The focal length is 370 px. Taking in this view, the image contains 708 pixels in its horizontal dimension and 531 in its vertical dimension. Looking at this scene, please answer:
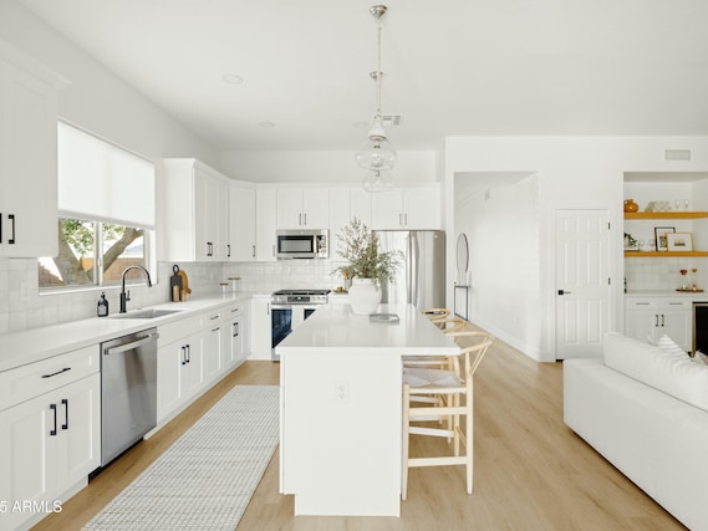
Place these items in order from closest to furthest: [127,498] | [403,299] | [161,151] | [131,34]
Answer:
[127,498] < [131,34] < [161,151] < [403,299]

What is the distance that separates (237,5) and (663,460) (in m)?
3.54

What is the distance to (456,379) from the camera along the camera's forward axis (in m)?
2.31

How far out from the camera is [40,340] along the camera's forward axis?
7.06 ft

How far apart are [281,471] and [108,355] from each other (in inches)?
51.2

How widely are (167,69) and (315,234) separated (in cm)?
257

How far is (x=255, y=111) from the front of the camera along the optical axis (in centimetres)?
412

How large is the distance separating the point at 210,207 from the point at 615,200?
515 centimetres

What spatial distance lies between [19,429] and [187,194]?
112 inches

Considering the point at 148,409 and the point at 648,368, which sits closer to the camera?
the point at 648,368

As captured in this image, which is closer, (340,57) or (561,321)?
(340,57)

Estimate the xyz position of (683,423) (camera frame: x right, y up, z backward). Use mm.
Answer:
(1575, -754, -1713)

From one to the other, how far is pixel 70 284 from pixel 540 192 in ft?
16.7

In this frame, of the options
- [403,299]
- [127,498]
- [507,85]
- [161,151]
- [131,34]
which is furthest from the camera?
[403,299]

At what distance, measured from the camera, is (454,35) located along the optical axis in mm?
2653

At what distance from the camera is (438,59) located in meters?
2.97

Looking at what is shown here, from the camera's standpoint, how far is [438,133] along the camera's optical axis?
4736 mm

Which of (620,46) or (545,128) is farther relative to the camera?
(545,128)

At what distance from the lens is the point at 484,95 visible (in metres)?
3.61

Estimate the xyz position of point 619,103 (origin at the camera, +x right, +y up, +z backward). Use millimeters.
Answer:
(2755, 1679, -3757)

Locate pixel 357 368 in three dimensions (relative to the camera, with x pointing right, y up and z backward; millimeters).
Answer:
(22, -523, -1896)

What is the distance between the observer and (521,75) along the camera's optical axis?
3207 millimetres

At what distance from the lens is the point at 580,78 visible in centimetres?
326
